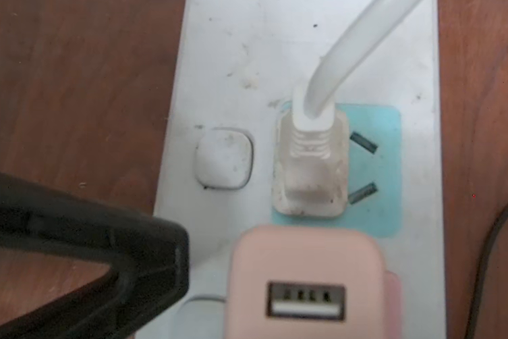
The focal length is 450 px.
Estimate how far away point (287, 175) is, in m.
0.115
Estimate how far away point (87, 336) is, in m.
0.090
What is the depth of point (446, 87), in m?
0.158
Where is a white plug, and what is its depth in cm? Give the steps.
Location: (308, 182)
Opposite edges: (275, 149), (348, 152)
Apparent size = sqrt((348 - 275)**2 + (152 - 149)**2) = 73 px
True size ~ 1.9 cm
Depth = focal length * true size / apparent size = 450 * 1.9 / 73 = 11.7 cm
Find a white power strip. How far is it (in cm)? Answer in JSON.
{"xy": [268, 16], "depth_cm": 13.9}
